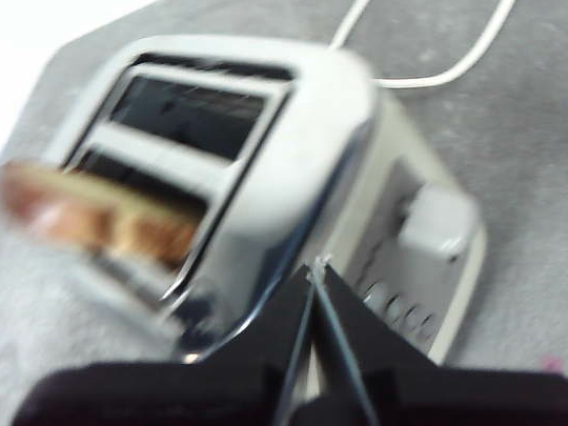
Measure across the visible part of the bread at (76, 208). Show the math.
Real size ≈ 8.6 cm
Edge pixels: (1, 190), (192, 236)
Apparent size = √((192 - 1)² + (236 - 190)²) = 196 px
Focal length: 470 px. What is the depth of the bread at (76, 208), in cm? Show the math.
Depth = focal length · real size / apparent size = 470 · 8.6 / 196 = 20.6 cm
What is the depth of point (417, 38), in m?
0.446
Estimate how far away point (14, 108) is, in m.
0.947
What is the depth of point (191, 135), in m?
0.264
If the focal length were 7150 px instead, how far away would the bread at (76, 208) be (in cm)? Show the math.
Depth = focal length · real size / apparent size = 7150 · 8.6 / 196 = 313.7 cm
